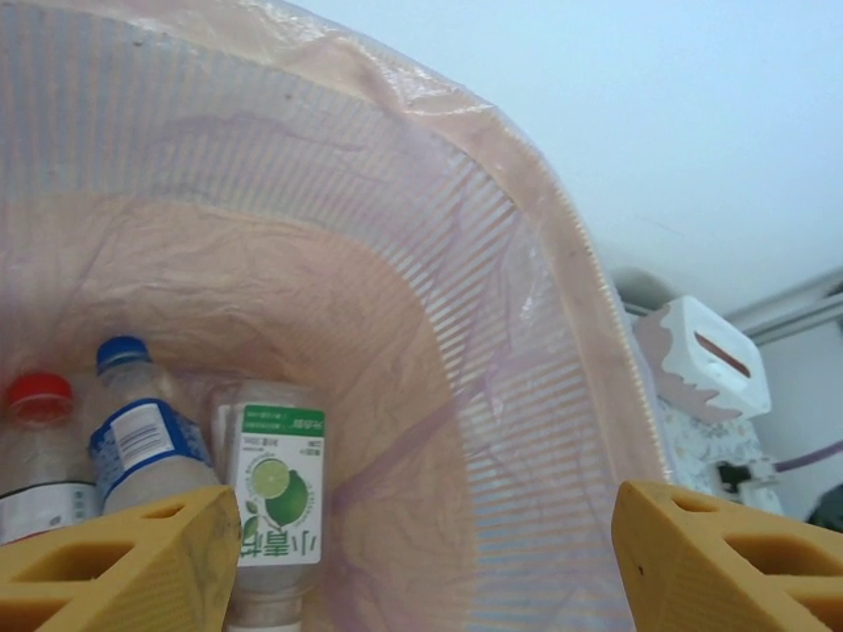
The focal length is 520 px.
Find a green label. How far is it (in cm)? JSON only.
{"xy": [261, 420], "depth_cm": 31.9}
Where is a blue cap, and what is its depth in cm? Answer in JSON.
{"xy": [121, 349], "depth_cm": 32.1}
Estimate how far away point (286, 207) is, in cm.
25.6
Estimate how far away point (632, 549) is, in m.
0.086
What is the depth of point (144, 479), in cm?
26.3
